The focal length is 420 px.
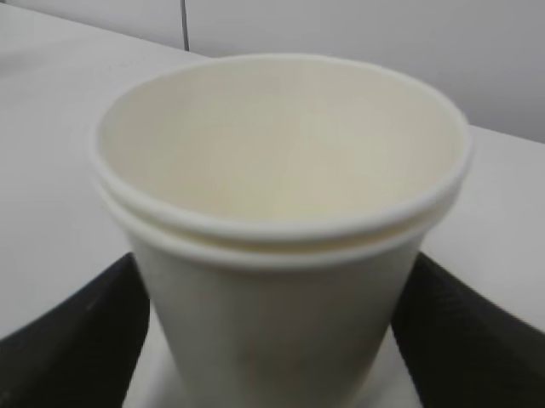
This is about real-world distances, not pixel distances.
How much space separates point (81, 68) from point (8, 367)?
1.193 feet

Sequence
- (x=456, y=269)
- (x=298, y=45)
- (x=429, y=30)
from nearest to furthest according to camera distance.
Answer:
(x=456, y=269) < (x=429, y=30) < (x=298, y=45)

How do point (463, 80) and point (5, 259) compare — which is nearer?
point (5, 259)

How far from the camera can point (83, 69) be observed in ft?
1.237

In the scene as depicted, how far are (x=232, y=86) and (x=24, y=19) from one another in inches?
21.73

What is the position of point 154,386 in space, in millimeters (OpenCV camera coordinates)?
(-37, 61, 131)

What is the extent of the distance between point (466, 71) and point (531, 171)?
3.77 inches

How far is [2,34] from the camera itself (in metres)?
0.480

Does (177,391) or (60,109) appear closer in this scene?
(177,391)

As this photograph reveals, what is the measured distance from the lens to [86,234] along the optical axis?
191mm

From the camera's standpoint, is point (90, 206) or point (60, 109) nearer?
point (90, 206)

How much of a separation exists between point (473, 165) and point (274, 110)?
156mm

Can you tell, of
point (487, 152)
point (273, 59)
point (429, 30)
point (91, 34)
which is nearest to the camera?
point (273, 59)

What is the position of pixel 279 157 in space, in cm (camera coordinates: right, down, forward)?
(0.2, -0.9, 12.5)

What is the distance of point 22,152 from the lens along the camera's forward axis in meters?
0.254

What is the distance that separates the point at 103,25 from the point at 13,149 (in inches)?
11.80

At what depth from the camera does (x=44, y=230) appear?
19.3 cm

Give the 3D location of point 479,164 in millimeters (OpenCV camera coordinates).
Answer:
(113, -13, 234)

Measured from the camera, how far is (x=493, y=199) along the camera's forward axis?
0.207m

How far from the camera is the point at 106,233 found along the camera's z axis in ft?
0.625

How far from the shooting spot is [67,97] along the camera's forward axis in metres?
0.324

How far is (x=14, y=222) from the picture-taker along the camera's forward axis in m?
0.199

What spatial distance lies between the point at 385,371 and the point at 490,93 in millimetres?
229
